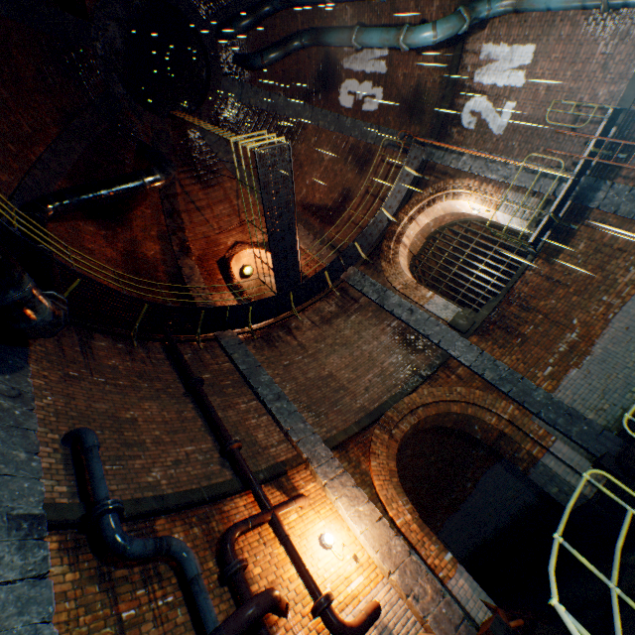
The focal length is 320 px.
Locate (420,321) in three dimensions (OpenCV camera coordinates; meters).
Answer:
(3.38, 0.15, 10.45)

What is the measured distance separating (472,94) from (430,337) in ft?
26.3

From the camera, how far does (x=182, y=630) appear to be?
3773mm

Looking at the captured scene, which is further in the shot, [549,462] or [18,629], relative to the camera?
[549,462]

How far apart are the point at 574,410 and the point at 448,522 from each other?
937cm

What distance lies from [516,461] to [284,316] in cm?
825

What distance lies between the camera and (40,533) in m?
3.35

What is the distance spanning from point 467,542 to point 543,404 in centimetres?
929

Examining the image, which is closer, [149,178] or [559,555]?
[559,555]

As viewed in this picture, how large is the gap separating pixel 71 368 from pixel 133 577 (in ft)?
13.2

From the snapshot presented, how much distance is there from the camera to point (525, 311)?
9375 mm

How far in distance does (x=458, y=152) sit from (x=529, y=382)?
7.80 metres

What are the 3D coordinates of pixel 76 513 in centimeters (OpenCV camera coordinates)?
(-297, 242, 392)

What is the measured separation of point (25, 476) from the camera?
368cm

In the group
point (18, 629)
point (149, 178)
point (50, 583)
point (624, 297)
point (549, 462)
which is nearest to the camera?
point (18, 629)

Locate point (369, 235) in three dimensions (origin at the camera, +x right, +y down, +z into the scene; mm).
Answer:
(2039, -3205, 12430)

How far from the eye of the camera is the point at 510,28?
8.86 meters

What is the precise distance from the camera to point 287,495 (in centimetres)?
645

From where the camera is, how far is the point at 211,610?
3832mm

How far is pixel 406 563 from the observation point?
5.88m

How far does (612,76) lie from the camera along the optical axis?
774 centimetres

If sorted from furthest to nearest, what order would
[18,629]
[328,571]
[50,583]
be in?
[328,571] > [50,583] > [18,629]

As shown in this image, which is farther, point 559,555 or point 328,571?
point 559,555
